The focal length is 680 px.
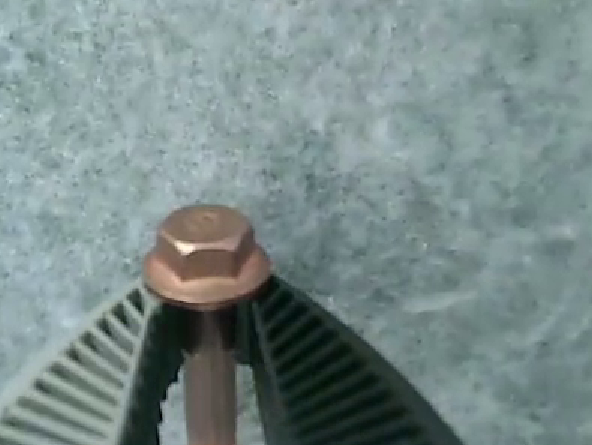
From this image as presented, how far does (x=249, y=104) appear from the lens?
0.507 feet

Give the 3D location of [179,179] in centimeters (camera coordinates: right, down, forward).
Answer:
(-2.7, -1.0, 15.4)

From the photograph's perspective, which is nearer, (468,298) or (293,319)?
(293,319)

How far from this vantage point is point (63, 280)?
0.152 meters

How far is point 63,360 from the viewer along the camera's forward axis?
3.90 inches

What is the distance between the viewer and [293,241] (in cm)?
15.3

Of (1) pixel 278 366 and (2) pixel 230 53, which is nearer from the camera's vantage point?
(1) pixel 278 366

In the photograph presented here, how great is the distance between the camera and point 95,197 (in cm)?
15.3

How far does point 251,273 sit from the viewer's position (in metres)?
0.117

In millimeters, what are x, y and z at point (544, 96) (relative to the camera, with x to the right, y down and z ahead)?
(56, -29, 156)

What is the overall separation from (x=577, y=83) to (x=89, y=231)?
0.381 ft

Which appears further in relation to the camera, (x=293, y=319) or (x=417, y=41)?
(x=417, y=41)

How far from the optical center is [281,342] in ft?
0.348

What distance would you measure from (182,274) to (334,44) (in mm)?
71

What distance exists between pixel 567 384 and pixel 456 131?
61mm

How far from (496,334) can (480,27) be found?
0.070 meters

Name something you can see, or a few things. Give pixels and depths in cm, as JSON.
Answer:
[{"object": "bolt", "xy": [212, 400], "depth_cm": 12.8}]

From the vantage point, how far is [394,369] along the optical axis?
10.0cm
